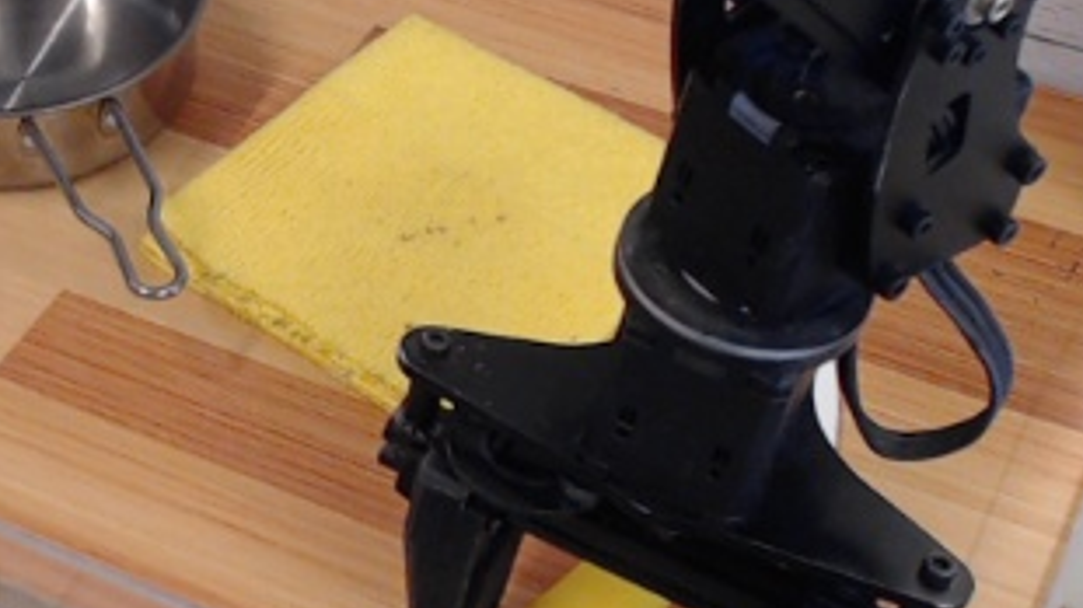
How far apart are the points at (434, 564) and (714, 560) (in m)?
0.050
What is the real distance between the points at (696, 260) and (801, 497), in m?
0.057
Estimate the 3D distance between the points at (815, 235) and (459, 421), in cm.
9.0
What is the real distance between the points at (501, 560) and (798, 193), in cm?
12.5
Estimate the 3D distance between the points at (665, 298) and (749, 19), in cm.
4.4
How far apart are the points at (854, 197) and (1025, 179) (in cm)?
3.1
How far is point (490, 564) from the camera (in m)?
0.390
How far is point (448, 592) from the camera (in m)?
0.386
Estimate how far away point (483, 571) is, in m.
0.386
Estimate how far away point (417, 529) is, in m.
0.380
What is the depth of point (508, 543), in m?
0.398
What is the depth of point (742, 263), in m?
0.311
